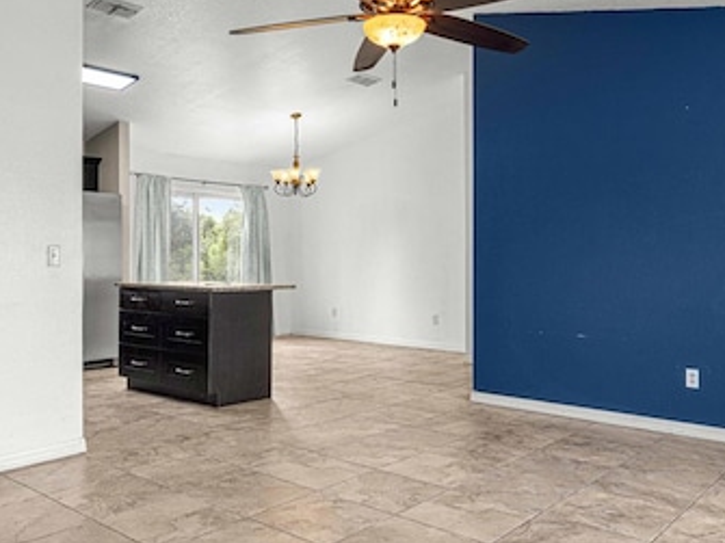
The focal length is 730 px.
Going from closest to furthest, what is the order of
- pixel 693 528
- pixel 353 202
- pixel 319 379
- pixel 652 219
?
pixel 693 528
pixel 652 219
pixel 319 379
pixel 353 202

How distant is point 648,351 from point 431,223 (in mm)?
4102

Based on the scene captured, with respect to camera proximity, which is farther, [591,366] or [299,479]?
[591,366]

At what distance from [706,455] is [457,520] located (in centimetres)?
192

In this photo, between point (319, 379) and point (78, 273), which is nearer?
point (78, 273)

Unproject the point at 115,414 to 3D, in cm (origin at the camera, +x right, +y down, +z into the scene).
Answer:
(-170, 98, 494)

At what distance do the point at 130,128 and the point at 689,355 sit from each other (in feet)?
19.1

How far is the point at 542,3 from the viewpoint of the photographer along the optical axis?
15.7 ft

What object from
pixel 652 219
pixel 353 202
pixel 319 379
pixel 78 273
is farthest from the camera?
pixel 353 202

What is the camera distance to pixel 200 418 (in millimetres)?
4878

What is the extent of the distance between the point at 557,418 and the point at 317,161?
5.65m

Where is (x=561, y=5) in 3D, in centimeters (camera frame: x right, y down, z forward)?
(130, -175, 480)

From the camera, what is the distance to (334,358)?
7889mm

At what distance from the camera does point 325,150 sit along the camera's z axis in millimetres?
9500

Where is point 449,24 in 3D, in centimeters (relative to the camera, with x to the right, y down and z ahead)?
(41, -119, 349)

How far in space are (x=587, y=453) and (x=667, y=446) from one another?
1.83ft

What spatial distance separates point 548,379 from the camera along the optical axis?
17.0 ft

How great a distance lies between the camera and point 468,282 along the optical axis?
780 centimetres

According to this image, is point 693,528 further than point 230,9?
No

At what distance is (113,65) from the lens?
19.6 feet

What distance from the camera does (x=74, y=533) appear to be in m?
2.84

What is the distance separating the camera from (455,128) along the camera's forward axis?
27.5 ft

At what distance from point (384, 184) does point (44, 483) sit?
630 cm
